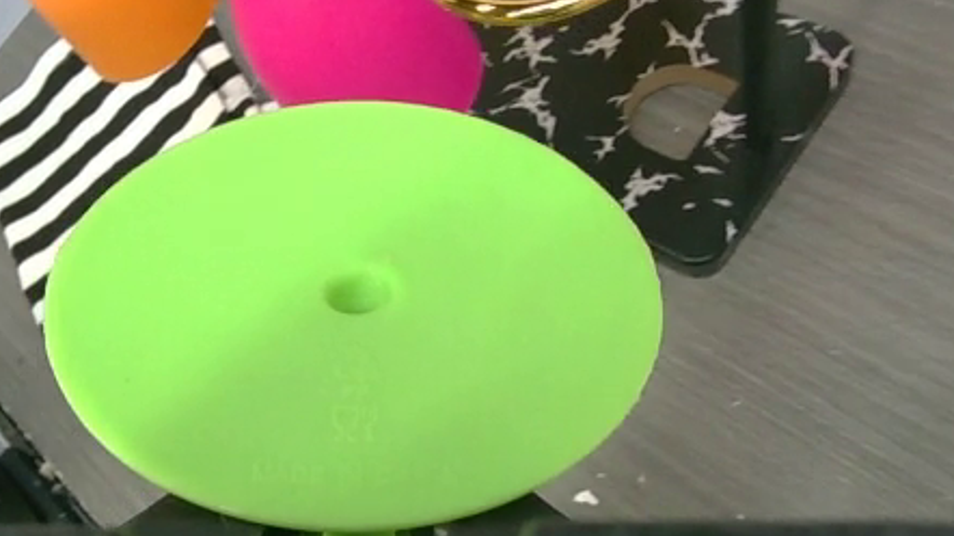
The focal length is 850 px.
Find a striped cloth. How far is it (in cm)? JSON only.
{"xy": [67, 135], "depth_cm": 61.4}
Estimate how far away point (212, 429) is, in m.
0.09
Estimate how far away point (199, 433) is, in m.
0.09
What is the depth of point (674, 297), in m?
0.41
